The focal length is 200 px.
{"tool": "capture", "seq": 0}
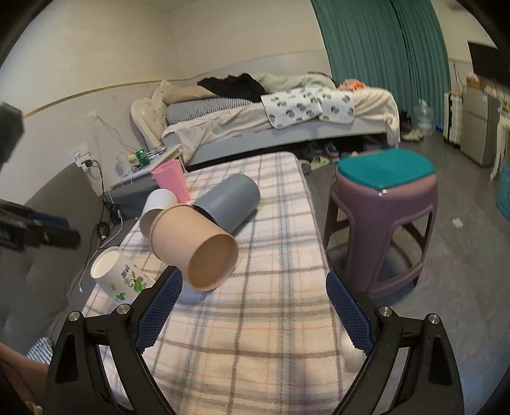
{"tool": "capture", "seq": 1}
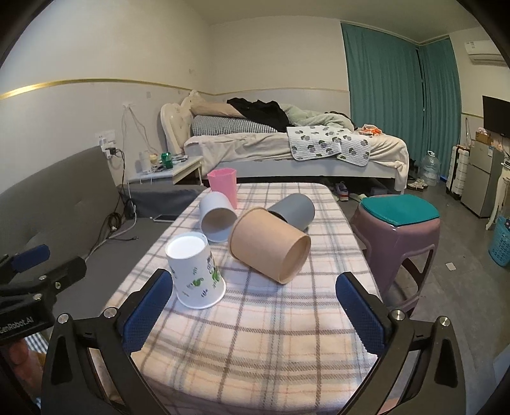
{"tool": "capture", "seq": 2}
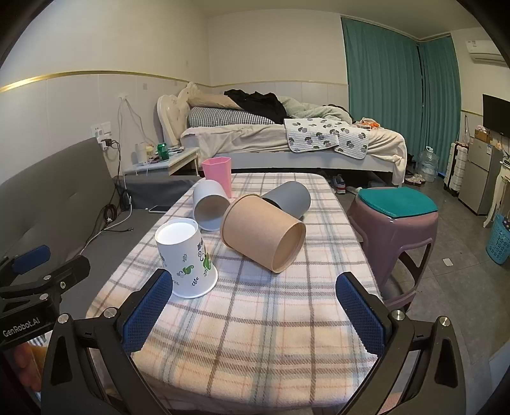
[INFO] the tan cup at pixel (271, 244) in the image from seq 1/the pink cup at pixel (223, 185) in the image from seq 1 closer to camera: the tan cup
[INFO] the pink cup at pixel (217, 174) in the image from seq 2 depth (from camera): 16.5 in
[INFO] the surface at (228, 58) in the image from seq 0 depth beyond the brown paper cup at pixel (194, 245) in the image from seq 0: 75.7 in
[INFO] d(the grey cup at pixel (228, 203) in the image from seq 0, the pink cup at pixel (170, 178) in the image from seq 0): 7.4 in
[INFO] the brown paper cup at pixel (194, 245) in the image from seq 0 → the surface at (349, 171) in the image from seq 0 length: 16.3 in
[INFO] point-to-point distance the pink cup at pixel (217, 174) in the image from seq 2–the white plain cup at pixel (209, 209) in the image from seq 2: 4.1 in
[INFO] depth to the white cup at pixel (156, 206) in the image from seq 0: 11.6 in
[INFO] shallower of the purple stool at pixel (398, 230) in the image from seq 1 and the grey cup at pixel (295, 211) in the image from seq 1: the grey cup
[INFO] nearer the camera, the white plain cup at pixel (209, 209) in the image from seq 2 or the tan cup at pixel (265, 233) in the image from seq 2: the tan cup
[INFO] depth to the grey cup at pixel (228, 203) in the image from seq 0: 10.6 in
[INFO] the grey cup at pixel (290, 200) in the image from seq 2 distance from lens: 12.2 in
